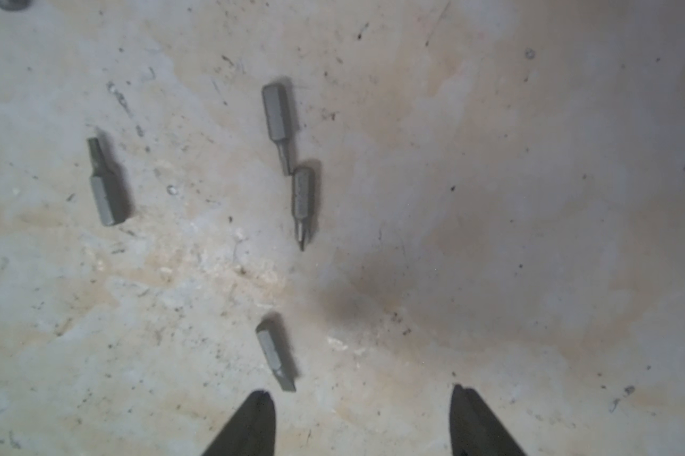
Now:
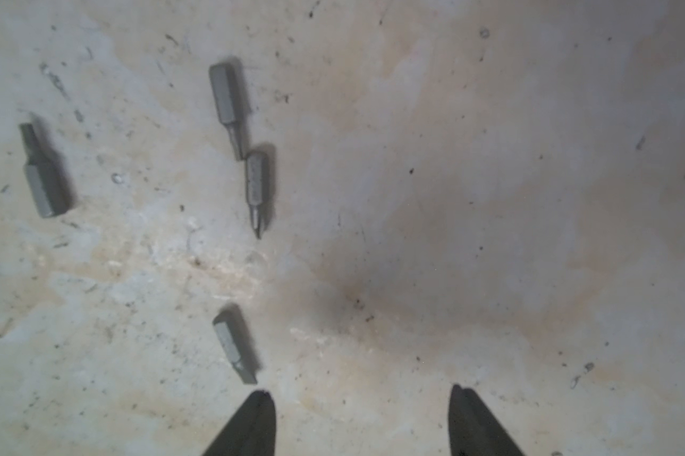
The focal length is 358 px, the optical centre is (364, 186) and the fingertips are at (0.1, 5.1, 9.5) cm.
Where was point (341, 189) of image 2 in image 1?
[383, 204]
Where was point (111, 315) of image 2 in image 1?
[161, 318]
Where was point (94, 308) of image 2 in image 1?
[146, 312]
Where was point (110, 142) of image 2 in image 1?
[167, 156]
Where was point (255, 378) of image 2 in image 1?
[294, 386]
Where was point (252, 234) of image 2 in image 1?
[295, 246]
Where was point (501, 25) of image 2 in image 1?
[547, 46]
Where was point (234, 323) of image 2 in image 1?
[275, 332]
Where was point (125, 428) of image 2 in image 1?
[169, 427]
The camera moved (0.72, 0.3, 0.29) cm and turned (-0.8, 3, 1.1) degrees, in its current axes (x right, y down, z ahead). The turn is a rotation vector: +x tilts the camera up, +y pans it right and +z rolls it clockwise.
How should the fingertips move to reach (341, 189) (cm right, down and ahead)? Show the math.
Match in image 1: (383, 204)
Lens distortion: small
With the camera's turn undone = (383, 204) rotated by (0.8, -3, -1.1) degrees = (365, 199)
Shift in x = 365 - 341 = 24 px
Pixels from centre = 365 - 364 = 1 px
Depth = (focal length * move right - pixels from centre * move ahead) / shift = (358 * 0.72 - 1 * 0.29) / 24 = (257.76 - 0.29) / 24 = 257.47 / 24 = 10.7 cm
Right of the camera = (x - centre x) * depth / focal length = (341 - 364) * 10.7 / 358 = -0.7 cm
Down from the camera = (y - centre y) * depth / focal length = (189 - 186) * 10.7 / 358 = 0.1 cm
Offset = (right, down, depth) - fingertips = (-0.7, 0.1, 10.7) - (0.1, 5.1, 9.5) = (-0.8, -5.0, 1.2) cm
Between the fingers? no
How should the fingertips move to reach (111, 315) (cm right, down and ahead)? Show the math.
Match in image 1: (161, 318)
Lens distortion: small
With the camera's turn undone = (161, 318) rotated by (0.8, -3, -1.1) degrees = (139, 321)
Shift in x = 139 - 111 = 28 px
Pixels from centre = 139 - 364 = -225 px
Depth = (focal length * move right - pixels from centre * move ahead) / shift = (358 * 0.72 - (-225) * 0.29) / 28 = (257.76 - (-65.25)) / 28 = 323.01 / 28 = 11.5 cm
Right of the camera: about -8.1 cm
Down from the camera: about 3.8 cm
Offset = (right, down, depth) - fingertips = (-8.1, 3.8, 11.5) - (0.1, 5.1, 9.5) = (-8.2, -1.3, 2.0) cm
Between the fingers? no
